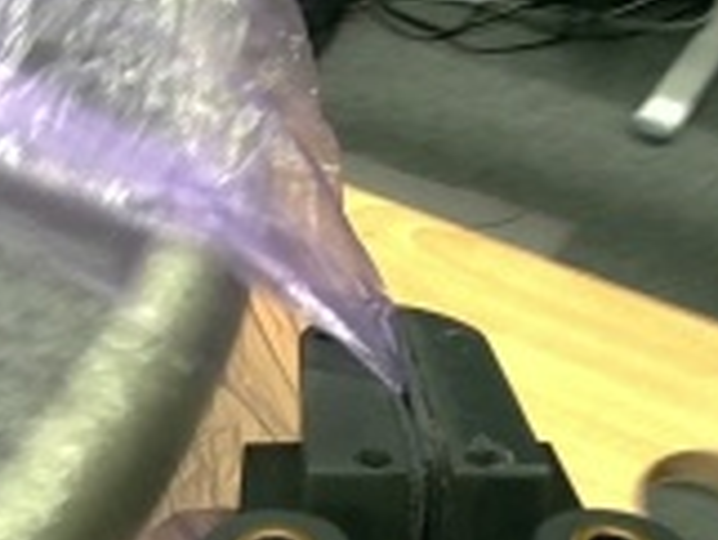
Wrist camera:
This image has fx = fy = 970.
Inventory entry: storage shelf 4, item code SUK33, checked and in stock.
Operator: distance pixel (697, 82) and the bag at (354, 314)
Robot: approximately 168.6 cm
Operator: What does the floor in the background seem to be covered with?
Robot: Grey carpet
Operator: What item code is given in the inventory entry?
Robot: SUK33
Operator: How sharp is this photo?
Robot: The photo is rather soft and blurry, with little fine detail.
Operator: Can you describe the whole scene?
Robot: A black gripper at the bottom of the view pinches a corner of thin, see-through purple plastic. Below it is a light wooden surface, and a blurry, rounded greyish object sits at the lower left. Grey flooring and some dark cables are visible in the background.
